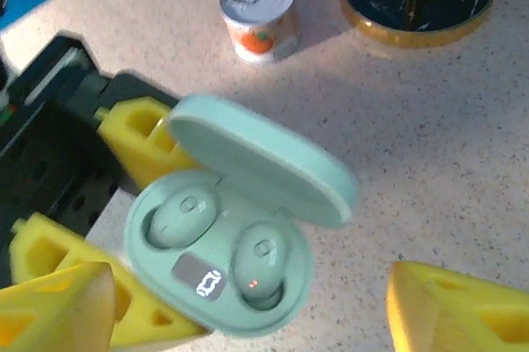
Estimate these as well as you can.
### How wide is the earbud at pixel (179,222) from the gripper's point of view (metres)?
0.015 metres or so.

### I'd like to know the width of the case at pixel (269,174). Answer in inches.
2.1 inches

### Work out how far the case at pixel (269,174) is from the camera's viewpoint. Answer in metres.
I'd estimate 0.126 metres.

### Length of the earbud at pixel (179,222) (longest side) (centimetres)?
Around 2.4 centimetres, longest side.

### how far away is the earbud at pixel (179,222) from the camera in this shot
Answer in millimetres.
That's 131 millimetres.

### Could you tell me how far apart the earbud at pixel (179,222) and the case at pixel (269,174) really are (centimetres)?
I'd say 3.0 centimetres.

